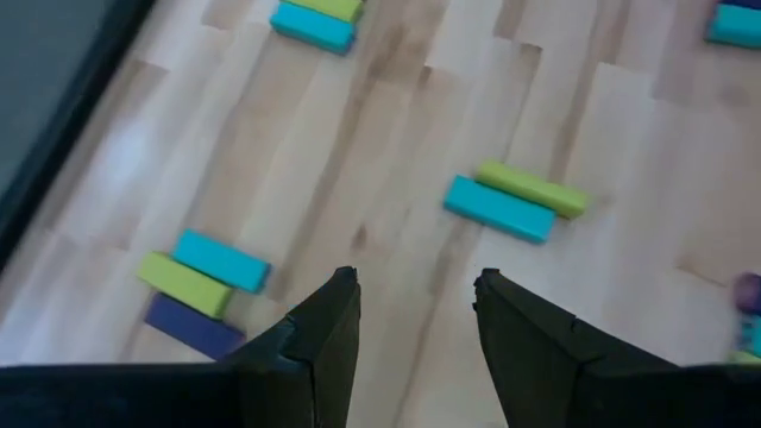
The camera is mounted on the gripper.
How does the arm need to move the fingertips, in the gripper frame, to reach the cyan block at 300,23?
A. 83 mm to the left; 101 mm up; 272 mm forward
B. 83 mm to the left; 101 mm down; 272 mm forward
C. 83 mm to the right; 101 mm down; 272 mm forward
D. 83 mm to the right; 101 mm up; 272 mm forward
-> A.
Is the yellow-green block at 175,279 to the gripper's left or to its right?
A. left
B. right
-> A.
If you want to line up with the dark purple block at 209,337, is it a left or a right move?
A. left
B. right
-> A.
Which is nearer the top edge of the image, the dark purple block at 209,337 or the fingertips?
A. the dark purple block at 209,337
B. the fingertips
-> B.
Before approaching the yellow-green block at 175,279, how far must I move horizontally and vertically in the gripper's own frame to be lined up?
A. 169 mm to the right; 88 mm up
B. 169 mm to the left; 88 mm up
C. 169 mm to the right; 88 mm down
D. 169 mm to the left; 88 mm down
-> D.
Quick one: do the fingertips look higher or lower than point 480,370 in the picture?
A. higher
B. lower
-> A.
